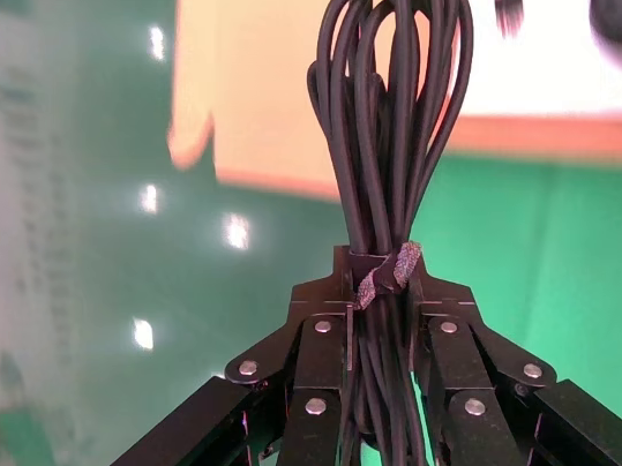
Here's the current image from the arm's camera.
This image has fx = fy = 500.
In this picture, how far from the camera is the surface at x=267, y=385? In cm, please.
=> 10.5 cm or so.
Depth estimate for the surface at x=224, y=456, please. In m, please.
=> Looks like 0.095 m.
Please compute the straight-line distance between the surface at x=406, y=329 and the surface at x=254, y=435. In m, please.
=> Close to 0.061 m.
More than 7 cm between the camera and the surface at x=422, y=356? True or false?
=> true
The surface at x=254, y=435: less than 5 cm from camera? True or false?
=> false
